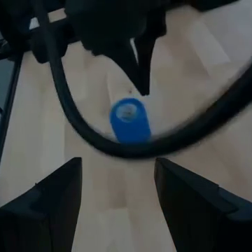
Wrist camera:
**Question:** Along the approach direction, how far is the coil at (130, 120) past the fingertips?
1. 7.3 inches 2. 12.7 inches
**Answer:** 1. 7.3 inches

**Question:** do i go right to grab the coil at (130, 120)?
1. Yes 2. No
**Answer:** 1. Yes

